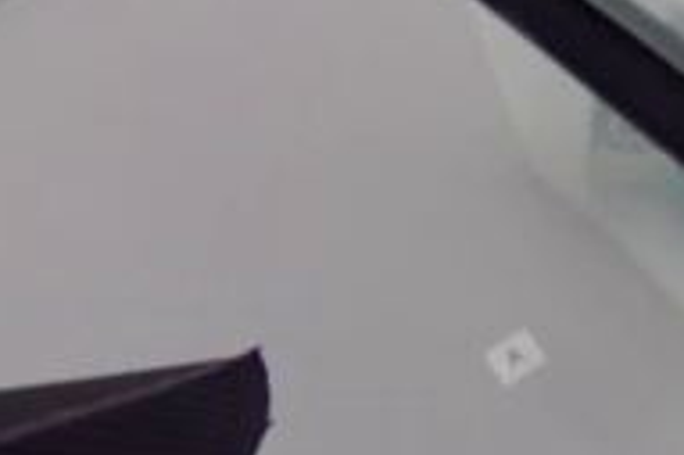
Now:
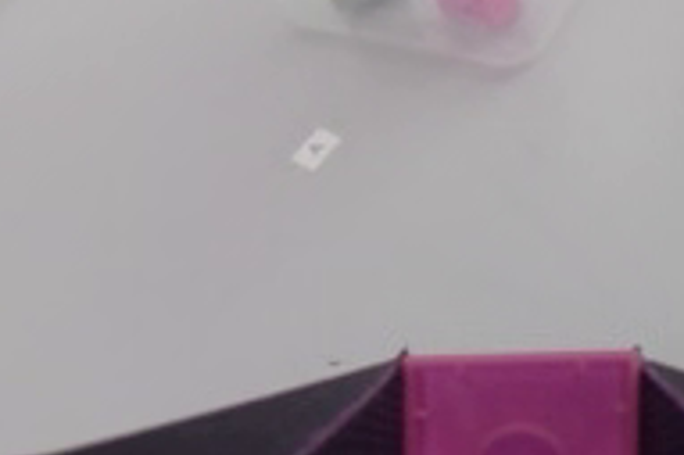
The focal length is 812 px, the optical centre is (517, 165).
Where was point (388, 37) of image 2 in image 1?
[630, 240]
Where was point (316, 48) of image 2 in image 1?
[544, 207]
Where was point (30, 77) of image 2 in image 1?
[191, 34]
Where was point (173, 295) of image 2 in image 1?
out of view
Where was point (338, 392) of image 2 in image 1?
on the gripper
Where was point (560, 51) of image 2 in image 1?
out of view
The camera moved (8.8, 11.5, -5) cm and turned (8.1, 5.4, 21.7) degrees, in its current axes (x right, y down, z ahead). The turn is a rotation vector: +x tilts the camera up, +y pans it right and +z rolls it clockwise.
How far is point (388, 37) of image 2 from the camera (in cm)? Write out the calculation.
In image 1: (630, 240)
Lens distortion: small
With the camera's turn undone = (630, 240) rotated by (-8.1, -5.4, -21.7) degrees = (597, 320)
Parallax in y = 320 - 37 = 283 px
Pixels from centre = 320 - 165 = 155 px
Depth = (focal length × move down - pixels from centre × move ahead) / parallax = (812 × 11.5 - 155 × (-5)) / 283 = (9338 - (-775)) / 283 = 10113 / 283 = 35.7 cm
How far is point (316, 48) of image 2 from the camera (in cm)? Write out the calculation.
In image 1: (544, 207)
Lens distortion: small
With the camera's turn undone = (544, 207) rotated by (-8.1, -5.4, -21.7) degrees = (505, 322)
Parallax in y = 322 - 48 = 274 px
Pixels from centre = 322 - 165 = 157 px
Depth = (focal length × move down - pixels from centre × move ahead) / parallax = (812 × 11.5 - 157 × (-5)) / 274 = (9338 - (-785)) / 274 = 10123 / 274 = 36.9 cm
